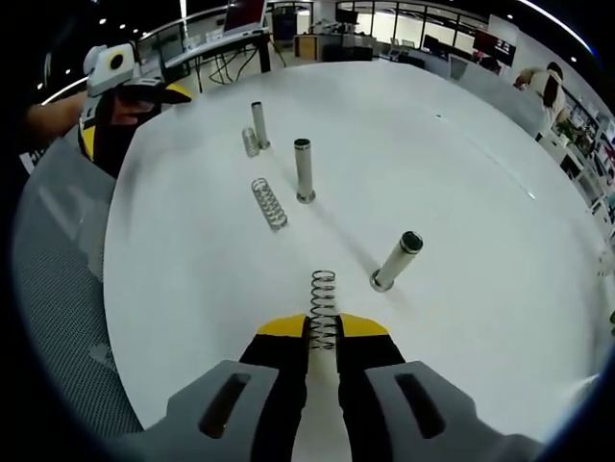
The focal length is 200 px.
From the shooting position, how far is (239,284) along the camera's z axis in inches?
5.19

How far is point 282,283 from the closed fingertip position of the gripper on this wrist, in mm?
36

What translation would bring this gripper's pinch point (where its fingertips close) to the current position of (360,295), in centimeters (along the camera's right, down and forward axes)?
(2.6, -1.7, 0.2)

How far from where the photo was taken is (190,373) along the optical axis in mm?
92

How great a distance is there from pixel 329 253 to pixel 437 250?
0.293 ft

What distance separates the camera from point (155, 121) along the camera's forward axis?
1.173ft

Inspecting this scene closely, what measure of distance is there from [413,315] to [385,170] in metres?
0.143

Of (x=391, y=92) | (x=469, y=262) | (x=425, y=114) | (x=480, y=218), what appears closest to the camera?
(x=469, y=262)

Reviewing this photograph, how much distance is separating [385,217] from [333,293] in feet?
0.255

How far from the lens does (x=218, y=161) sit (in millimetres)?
215

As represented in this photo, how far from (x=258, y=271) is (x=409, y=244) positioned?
10.1 centimetres

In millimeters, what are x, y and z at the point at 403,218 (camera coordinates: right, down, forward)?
(74, -7, 162)

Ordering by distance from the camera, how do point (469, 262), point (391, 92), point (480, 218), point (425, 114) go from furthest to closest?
1. point (391, 92)
2. point (425, 114)
3. point (480, 218)
4. point (469, 262)

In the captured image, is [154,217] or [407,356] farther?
[154,217]

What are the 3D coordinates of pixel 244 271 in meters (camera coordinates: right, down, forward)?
(-0.051, 0.032, 0.138)

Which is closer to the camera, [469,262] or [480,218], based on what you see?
[469,262]

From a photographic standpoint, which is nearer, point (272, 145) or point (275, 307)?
point (275, 307)

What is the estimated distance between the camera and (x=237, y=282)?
0.133 meters

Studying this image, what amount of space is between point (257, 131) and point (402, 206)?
0.571 feet

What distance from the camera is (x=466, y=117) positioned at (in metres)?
0.330

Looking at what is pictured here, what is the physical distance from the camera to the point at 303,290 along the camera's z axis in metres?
0.130

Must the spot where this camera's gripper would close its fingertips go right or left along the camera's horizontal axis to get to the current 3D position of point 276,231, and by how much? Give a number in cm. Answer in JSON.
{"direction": "left", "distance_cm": 3.5}

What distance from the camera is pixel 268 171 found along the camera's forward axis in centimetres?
19.8

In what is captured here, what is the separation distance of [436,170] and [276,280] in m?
0.207

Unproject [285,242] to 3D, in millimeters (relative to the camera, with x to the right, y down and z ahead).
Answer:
(-22, 11, 152)

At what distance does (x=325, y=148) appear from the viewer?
0.721 ft

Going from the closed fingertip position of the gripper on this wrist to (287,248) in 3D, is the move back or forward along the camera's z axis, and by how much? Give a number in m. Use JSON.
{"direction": "forward", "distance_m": 0.023}
